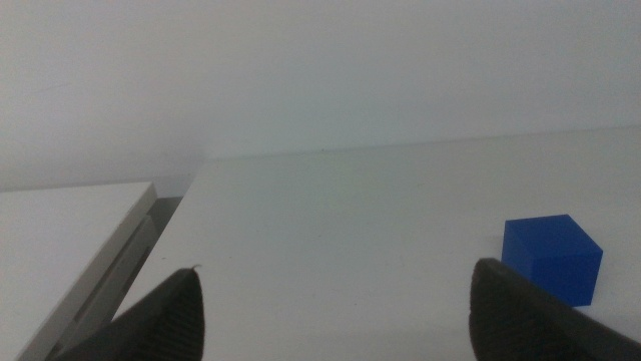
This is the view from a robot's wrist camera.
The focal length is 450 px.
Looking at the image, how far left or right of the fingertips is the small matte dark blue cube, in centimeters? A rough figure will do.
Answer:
16 cm to the right
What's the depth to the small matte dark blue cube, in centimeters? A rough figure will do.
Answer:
32 cm
